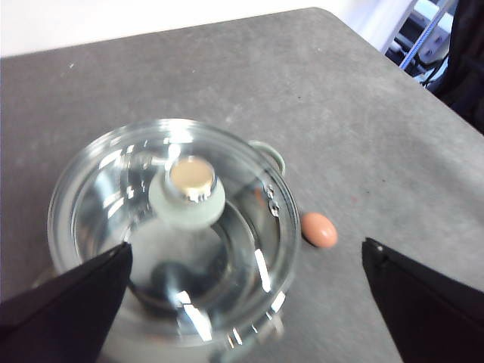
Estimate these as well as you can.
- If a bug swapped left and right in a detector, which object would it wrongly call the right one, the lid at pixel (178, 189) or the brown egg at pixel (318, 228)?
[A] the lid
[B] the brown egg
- A
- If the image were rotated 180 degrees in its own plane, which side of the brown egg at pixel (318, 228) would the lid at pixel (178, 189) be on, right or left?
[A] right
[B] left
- A
